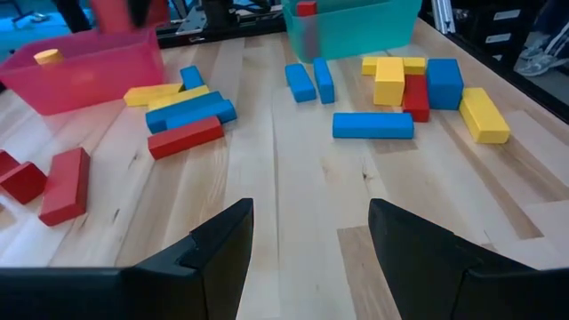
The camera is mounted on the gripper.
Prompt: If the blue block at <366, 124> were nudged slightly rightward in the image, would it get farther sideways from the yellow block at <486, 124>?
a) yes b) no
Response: b)

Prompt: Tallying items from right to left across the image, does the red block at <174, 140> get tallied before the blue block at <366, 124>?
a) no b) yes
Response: a)

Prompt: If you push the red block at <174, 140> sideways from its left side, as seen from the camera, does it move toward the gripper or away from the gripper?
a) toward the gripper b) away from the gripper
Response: a)

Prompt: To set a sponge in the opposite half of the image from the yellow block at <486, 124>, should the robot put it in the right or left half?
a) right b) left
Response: b)

